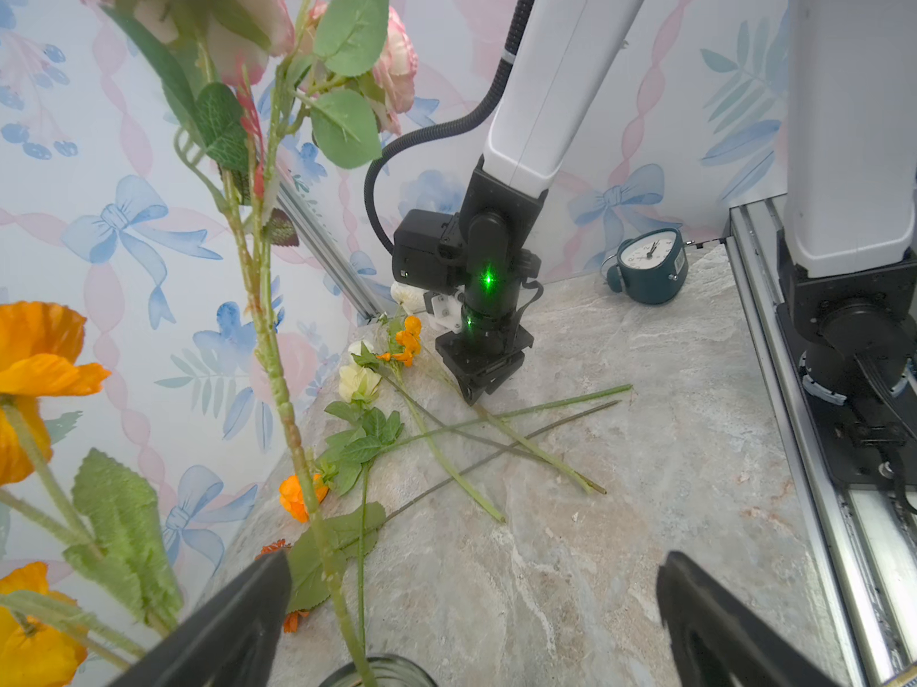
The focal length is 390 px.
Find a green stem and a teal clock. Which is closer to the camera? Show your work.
Green stem: pixel (16, 421), depth ≈ 14.8 cm
Teal clock: pixel (647, 273), depth ≈ 49.1 cm
Compare the depths: 14.8 < 49.1
Answer: green stem
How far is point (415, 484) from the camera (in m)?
0.499
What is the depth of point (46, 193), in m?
0.471
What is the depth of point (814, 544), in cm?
29.2
